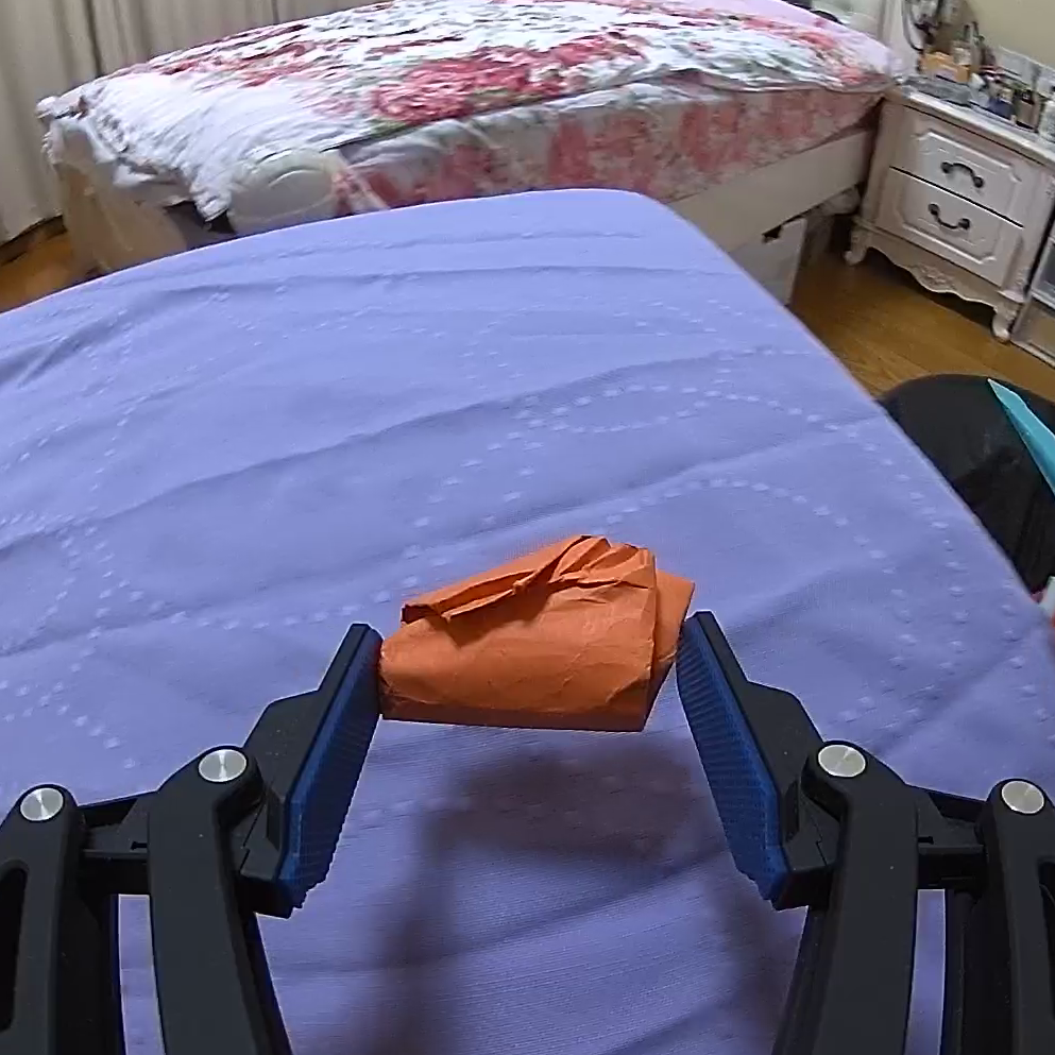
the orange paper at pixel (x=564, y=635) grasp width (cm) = 3.2
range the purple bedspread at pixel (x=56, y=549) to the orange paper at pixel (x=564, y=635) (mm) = 186
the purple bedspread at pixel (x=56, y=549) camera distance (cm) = 18.3
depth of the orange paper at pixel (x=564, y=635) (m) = 0.111
